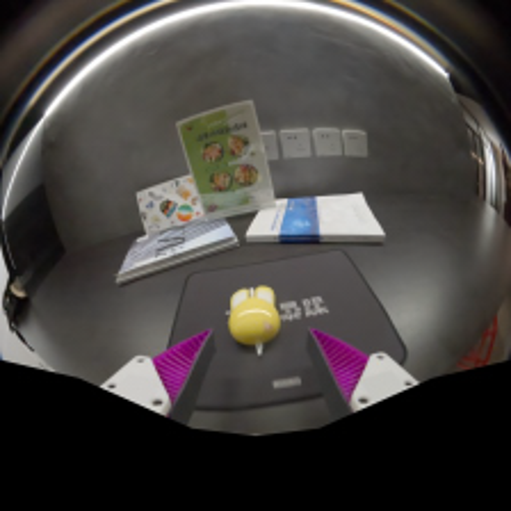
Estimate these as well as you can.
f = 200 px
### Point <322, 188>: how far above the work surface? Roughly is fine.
0.04 m

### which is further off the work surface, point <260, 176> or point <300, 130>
Point <300, 130>

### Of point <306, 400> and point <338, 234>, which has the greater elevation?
Point <338, 234>

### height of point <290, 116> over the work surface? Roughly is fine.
0.28 m

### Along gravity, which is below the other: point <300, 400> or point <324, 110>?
Point <300, 400>

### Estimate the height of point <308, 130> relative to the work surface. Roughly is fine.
0.23 m

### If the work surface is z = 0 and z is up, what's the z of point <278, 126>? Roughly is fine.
0.25 m

